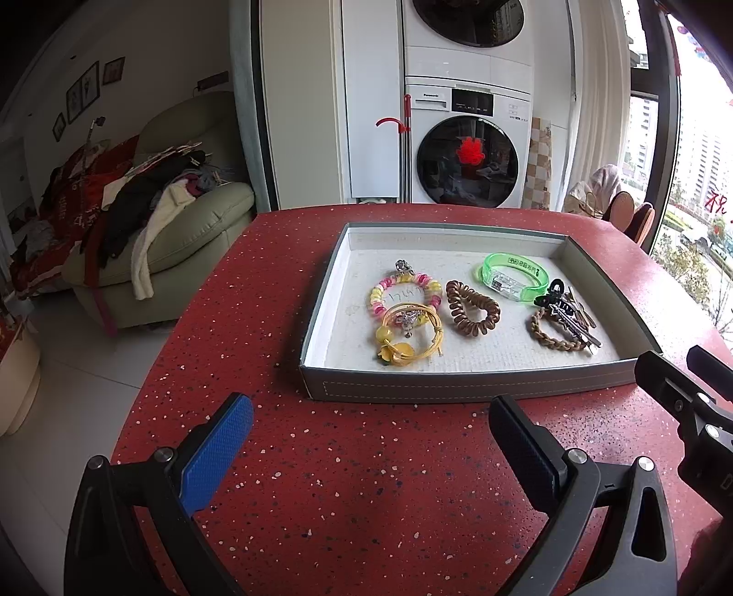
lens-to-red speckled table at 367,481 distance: 13.9 centimeters
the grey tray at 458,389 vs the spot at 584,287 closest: The grey tray at 458,389
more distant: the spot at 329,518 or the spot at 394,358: The spot at 394,358
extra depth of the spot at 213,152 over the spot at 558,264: 71.9 centimeters
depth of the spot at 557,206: 129.0 centimeters
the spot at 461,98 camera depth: 91.4 centimeters
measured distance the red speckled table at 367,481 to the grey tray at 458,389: 7.6 centimeters
